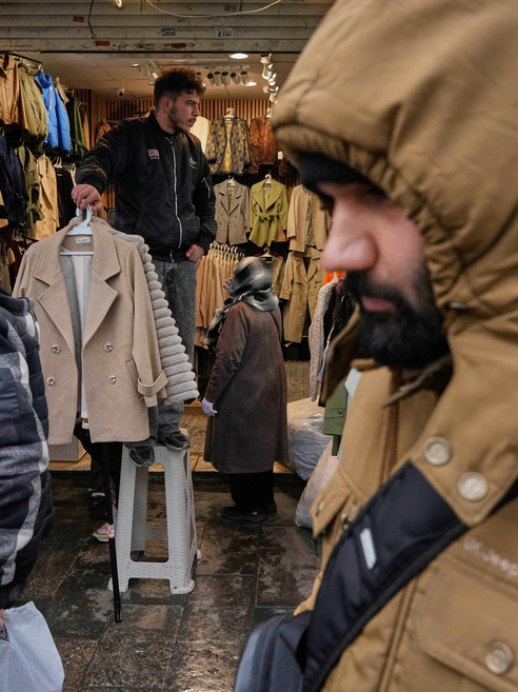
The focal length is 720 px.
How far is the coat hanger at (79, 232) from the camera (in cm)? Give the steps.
Endpoints: (90, 204), (90, 256)
Real size ≈ 21.4 cm
Size in the image = 256 − 204 = 52 px
Distance from the camera = focal length × real size ÷ size in the image = 720 × 21.4 ÷ 52 = 296.3 cm
